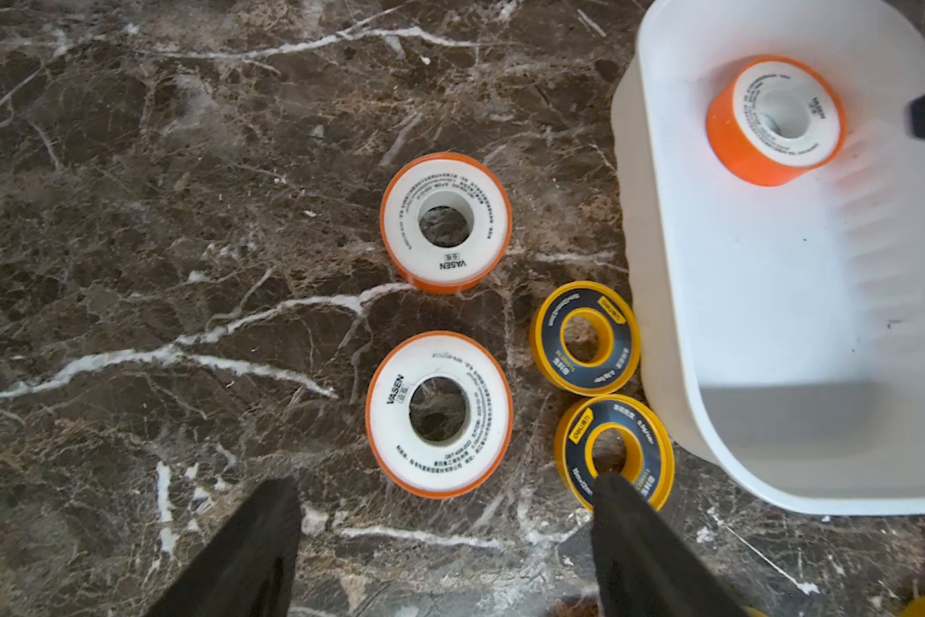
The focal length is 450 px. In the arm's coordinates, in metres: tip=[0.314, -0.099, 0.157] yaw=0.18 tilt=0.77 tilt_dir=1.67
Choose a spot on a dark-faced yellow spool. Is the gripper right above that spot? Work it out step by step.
Dark-faced yellow spool: at (617, 449)
Spot straight below the gripper: (423, 439)
Gap right in the image ≈ 0.104 m
Gap up in the image ≈ -0.008 m
Image right, in the arm's axes = (cos(yaw), sin(yaw)) = (cos(0.18), sin(0.18)) = (0.984, 0.179)
Image up, in the arm's axes = (-sin(yaw), cos(yaw)) = (-0.179, 0.984)
Move = gap right × image right + gap up × image up = 0.104 × (0.984, 0.179) + (-0.008) × (-0.179, 0.984) = (0.104, 0.011) m
Target = tip + move = (0.314, -0.099) + (0.104, 0.011) = (0.418, -0.088) m
Distance to move = √(0.104² + 0.011²) = 0.105 m
Lined up (within 0.02 m)? 0.105 ≥ 0.02, so no
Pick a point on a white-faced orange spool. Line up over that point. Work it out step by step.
White-faced orange spool: at (438, 415)
Spot straight below the gripper: (423, 439)
Gap right in the image ≈ 0.009 m
Gap up in the image ≈ 0.009 m
Image right, in the arm's axes = (cos(yaw), sin(yaw)) = (cos(0.18), sin(0.18)) = (0.984, 0.179)
Image up, in the arm's axes = (-sin(yaw), cos(yaw)) = (-0.179, 0.984)
Move = gap right × image right + gap up × image up = 0.009 × (0.984, 0.179) + 0.009 × (-0.179, 0.984) = (0.007, 0.010) m
Target = tip + move = (0.314, -0.099) + (0.007, 0.010) = (0.321, -0.089) m
Distance to move = √(0.007² + 0.010²) = 0.012 m
Already lined up (within 0.02 m)? 0.012 < 0.02, so yes
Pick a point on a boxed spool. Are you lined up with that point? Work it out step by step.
Boxed spool: at (775, 119)
Spot straight below the gripper: (423, 439)
Gap right in the image ≈ 0.212 m
Gap up in the image ≈ 0.166 m
Image right, in the arm's axes = (cos(yaw), sin(yaw)) = (cos(0.18), sin(0.18)) = (0.984, 0.179)
Image up, in the arm's axes = (-sin(yaw), cos(yaw)) = (-0.179, 0.984)
Move = gap right × image right + gap up × image up = 0.212 × (0.984, 0.179) + 0.166 × (-0.179, 0.984) = (0.179, 0.201) m
Target = tip + move = (0.314, -0.099) + (0.179, 0.201) = (0.493, 0.102) m
Distance to move = √(0.179² + 0.201²) = 0.269 m
Lined up (within 0.02 m)? 0.269 ≥ 0.02, so no
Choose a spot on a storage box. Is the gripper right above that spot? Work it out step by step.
Storage box: at (660, 271)
Spot straight below the gripper: (423, 439)
Gap right in the image ≈ 0.107 m
Gap up in the image ≈ 0.069 m
Image right, in the arm's axes = (cos(yaw), sin(yaw)) = (cos(0.18), sin(0.18)) = (0.984, 0.179)
Image up, in the arm's axes = (-sin(yaw), cos(yaw)) = (-0.179, 0.984)
Move = gap right × image right + gap up × image up = 0.107 × (0.984, 0.179) + 0.069 × (-0.179, 0.984) = (0.093, 0.087) m
Target = tip + move = (0.314, -0.099) + (0.093, 0.087) = (0.407, -0.012) m
Distance to move = √(0.093² + 0.087²) = 0.127 m
Lined up (within 0.02 m)? 0.127 ≥ 0.02, so no
